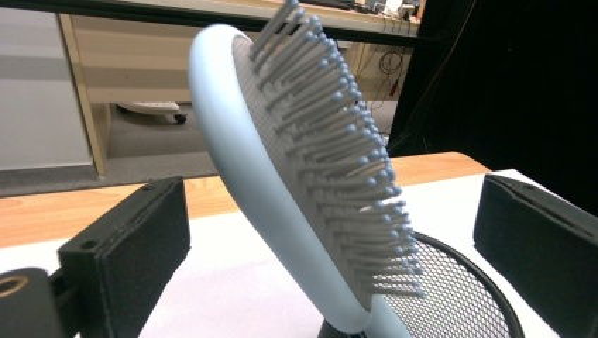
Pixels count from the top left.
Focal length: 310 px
lens-to-pixel <191, 171> distance - 1.421 metres
pixel <329, 31> or pixel <456, 61> farther away - pixel <456, 61>
range to pixel <409, 310> - 0.184 metres
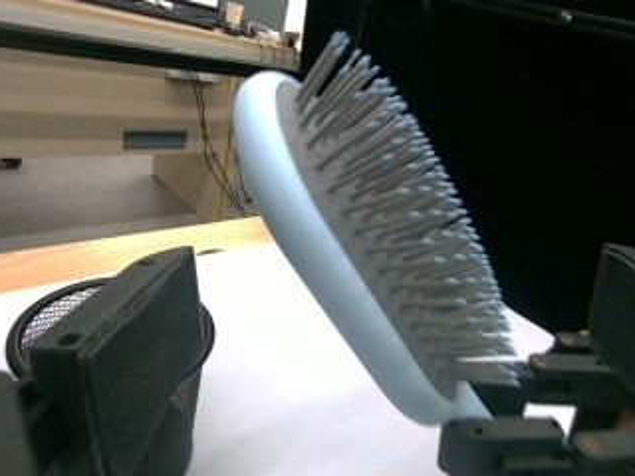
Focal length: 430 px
lens-to-pixel <568, 453> distance - 0.134 metres
pixel <147, 20> or pixel <300, 350> farther away - pixel <147, 20>
range to pixel <451, 62> - 1.316 metres
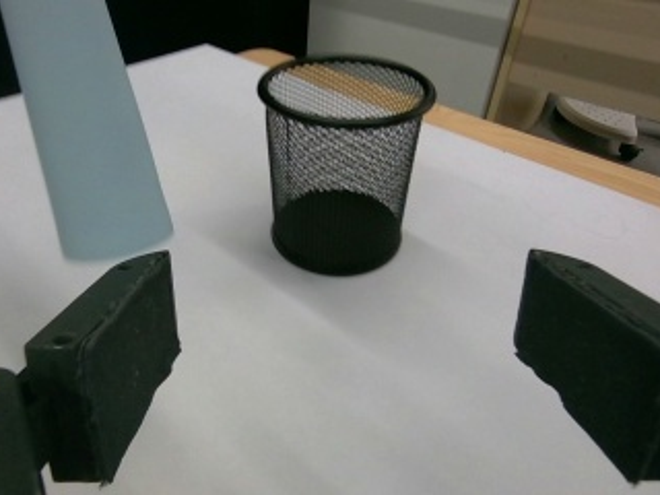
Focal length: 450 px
lens-to-pixel <298, 465> distance - 0.179 metres
pixel <180, 456> or pixel <467, 87> farther away - pixel <467, 87>
range to pixel <328, 450> - 0.184 metres
